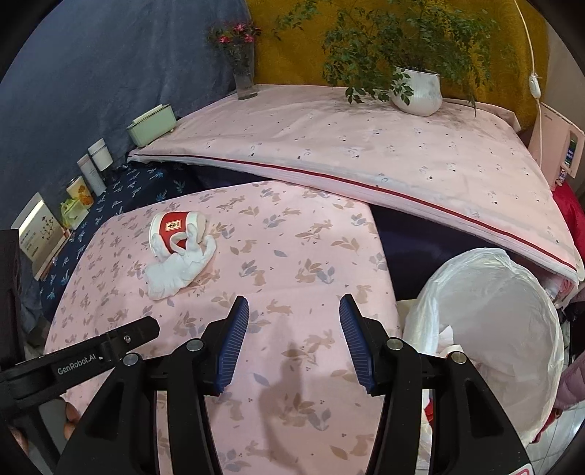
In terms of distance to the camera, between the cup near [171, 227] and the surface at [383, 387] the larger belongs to the cup near [171, 227].
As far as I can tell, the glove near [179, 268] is 280 mm from the camera.
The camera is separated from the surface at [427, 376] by 63 mm.
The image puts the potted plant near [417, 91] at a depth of 429 mm.
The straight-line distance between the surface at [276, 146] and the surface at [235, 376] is 376 mm.
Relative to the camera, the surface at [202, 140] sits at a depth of 508 mm.
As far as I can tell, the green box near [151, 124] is 641 mm from the camera.
